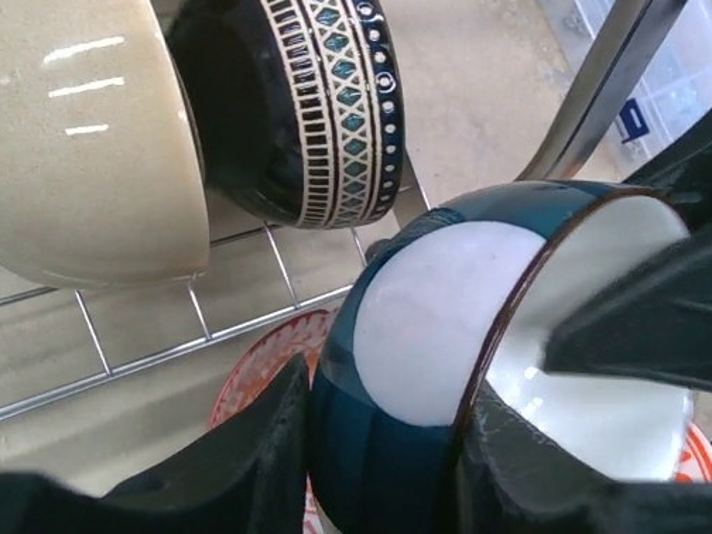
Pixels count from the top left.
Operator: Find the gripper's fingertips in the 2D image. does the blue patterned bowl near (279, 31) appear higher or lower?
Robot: higher
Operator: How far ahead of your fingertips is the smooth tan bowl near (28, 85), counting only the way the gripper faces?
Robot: approximately 47 millimeters
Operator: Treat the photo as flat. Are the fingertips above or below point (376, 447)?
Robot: above
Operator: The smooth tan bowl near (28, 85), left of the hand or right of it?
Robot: left
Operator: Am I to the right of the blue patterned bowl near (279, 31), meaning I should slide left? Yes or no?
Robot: yes
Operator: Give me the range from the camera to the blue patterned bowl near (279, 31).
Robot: approximately 180 millimeters
